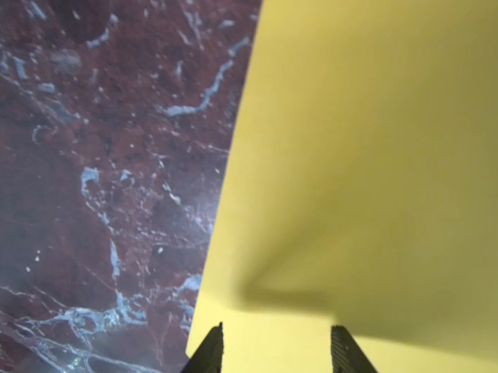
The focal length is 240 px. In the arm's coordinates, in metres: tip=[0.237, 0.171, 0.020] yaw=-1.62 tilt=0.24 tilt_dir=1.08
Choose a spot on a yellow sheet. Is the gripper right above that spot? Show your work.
Yellow sheet: at (417, 213)
Where the gripper would land: (283, 314)
Error right in the picture ≈ 0.044 m
Error up in the picture ≈ 0.052 m
Picture right, in the arm's axes = (cos(yaw), sin(yaw)) = (cos(-1.62), sin(-1.62)) = (-0.049, -0.999)
Picture up, in the arm's axes = (-sin(yaw), cos(yaw)) = (0.999, -0.049)
Move = error right × picture right + error up × picture up = 0.044 × (-0.049, -0.999) + 0.052 × (0.999, -0.049) = (0.050, -0.047) m
New position = tip + move = (0.237, 0.171) + (0.050, -0.047) = (0.287, 0.124) m
Distance to move = √(0.050² + (-0.047)²) = 0.069 m
Lined up (within 0.02 m)? 0.069 ≥ 0.02, so no
